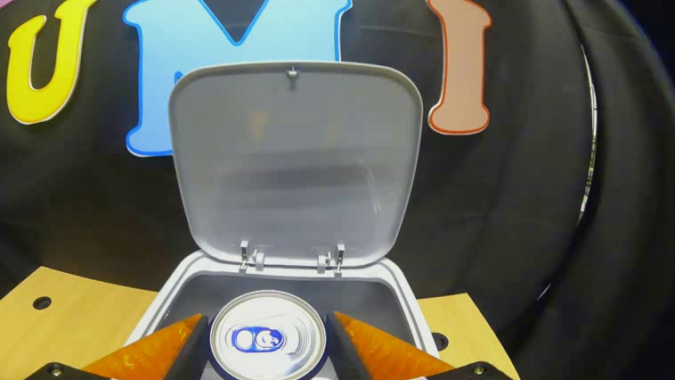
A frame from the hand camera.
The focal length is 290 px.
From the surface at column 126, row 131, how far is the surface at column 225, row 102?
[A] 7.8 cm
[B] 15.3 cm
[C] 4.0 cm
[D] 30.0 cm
D
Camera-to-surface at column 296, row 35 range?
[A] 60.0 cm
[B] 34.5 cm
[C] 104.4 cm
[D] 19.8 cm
B
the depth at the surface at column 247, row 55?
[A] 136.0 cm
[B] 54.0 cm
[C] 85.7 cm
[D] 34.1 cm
D
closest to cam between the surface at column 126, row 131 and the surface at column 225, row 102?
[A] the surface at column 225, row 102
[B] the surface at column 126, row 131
A
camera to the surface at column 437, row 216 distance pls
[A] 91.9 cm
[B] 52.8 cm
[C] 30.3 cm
B
